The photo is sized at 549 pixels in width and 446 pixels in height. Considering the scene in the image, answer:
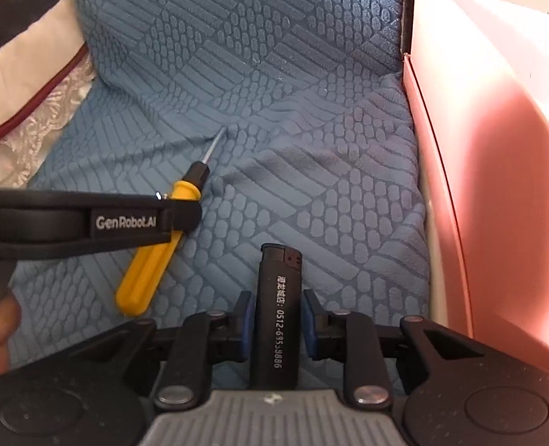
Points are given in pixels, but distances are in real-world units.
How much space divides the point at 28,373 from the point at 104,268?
0.533 feet

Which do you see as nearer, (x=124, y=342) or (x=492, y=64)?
(x=124, y=342)

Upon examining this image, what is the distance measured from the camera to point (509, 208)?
10.1cm

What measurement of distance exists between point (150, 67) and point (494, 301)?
0.351 m

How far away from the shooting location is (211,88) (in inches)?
11.94

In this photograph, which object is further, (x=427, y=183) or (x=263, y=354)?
(x=427, y=183)

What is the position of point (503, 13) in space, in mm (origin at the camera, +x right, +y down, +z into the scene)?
(180, -165, 176)

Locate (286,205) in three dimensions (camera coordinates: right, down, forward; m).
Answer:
(0.008, -0.011, 0.215)

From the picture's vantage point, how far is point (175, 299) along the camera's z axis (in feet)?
0.608

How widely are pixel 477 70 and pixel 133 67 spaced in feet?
1.062

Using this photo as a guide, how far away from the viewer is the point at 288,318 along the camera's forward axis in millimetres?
130

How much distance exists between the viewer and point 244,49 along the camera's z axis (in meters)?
0.278

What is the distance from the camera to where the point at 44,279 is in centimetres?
20.1

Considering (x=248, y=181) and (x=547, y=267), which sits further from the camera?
(x=248, y=181)

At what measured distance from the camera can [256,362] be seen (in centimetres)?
12.1

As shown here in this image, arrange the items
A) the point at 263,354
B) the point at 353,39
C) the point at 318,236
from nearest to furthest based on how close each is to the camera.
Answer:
the point at 263,354, the point at 318,236, the point at 353,39

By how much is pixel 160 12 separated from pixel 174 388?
32.6 cm

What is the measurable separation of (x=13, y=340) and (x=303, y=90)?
1.036 feet

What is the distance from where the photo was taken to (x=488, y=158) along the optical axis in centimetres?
11.8

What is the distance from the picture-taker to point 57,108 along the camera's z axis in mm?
308

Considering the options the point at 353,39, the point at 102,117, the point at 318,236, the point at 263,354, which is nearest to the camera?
the point at 263,354

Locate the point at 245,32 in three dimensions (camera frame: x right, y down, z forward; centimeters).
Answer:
(-2.6, -17.3, 26.6)

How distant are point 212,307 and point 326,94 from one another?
20.5cm
